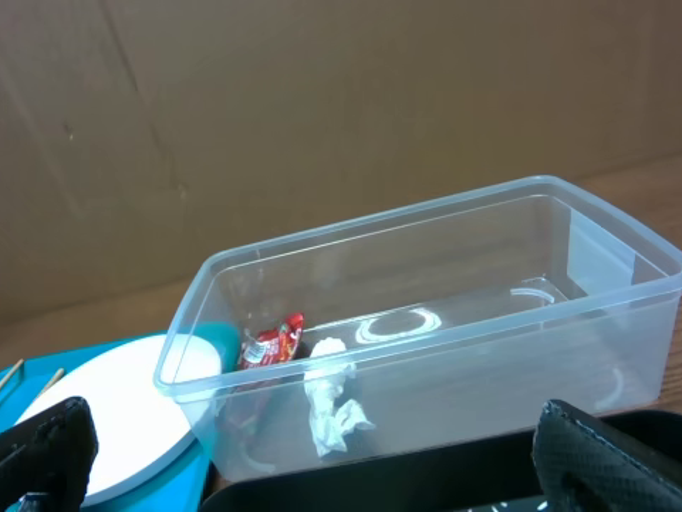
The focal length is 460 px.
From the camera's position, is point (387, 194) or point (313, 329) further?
point (387, 194)

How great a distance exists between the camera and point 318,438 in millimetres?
292

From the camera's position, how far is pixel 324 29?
520mm

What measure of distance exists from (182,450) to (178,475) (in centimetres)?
1.7

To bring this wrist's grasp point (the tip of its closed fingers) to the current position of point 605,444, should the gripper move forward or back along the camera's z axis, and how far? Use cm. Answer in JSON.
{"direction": "back", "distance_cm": 1.9}

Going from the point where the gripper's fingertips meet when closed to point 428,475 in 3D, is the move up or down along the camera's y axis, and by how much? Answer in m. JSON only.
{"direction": "down", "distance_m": 0.086}

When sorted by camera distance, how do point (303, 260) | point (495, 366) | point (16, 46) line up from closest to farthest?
point (495, 366)
point (303, 260)
point (16, 46)

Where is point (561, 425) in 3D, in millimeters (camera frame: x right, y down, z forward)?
(41, 32, 88)

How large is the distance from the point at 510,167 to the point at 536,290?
9.53 inches

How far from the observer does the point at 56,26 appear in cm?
48.9

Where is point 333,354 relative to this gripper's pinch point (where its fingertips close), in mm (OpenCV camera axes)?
(1, 21, 163)

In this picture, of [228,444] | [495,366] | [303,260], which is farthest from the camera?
[303,260]

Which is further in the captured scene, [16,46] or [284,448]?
[16,46]

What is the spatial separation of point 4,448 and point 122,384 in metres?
0.40

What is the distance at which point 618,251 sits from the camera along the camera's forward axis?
319 millimetres

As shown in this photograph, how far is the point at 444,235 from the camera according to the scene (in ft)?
1.39

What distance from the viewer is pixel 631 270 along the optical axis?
308mm

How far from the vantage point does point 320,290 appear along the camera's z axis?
1.424 feet

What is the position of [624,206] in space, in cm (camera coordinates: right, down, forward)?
(31.5, -5.5, 53.0)

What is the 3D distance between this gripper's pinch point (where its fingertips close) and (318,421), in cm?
20.1

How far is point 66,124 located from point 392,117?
1.306 feet

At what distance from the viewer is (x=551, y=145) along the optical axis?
23.85 inches

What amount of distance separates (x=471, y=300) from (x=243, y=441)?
0.24 m

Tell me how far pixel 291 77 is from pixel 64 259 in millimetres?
395

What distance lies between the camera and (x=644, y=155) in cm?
62.4

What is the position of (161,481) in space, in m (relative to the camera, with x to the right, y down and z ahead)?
(-0.129, 0.161, 0.321)
